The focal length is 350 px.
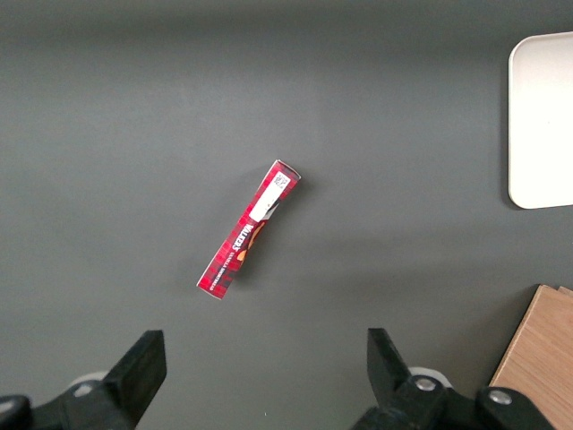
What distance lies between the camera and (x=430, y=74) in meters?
0.532

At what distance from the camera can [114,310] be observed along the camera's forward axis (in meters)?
0.594

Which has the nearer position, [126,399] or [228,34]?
[126,399]

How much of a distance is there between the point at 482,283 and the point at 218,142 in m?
0.498

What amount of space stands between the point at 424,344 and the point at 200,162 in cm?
49.5

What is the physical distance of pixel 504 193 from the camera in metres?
0.566

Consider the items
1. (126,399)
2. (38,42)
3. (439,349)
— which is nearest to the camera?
(126,399)

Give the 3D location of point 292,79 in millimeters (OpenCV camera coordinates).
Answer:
(5, -216, 533)

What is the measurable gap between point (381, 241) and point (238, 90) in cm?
33.3

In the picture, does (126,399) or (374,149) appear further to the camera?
(374,149)

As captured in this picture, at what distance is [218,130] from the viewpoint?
545 millimetres

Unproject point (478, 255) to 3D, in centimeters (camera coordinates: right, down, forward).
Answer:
(31.8, 6.1, 58.1)

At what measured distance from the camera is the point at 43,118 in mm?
541

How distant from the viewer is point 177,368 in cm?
61.7

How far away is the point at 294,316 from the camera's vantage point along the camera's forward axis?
598mm

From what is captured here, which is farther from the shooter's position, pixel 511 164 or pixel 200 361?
pixel 200 361

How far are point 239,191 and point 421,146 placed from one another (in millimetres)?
298

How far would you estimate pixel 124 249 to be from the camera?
22.64 inches

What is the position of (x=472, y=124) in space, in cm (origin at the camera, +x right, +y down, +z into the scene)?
(29.0, -15.0, 54.6)

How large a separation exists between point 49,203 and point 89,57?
24.0 cm

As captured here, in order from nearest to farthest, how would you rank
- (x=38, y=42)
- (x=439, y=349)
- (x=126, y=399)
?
(x=126, y=399)
(x=38, y=42)
(x=439, y=349)

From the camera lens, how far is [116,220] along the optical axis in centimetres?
56.8

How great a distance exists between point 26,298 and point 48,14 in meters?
0.454
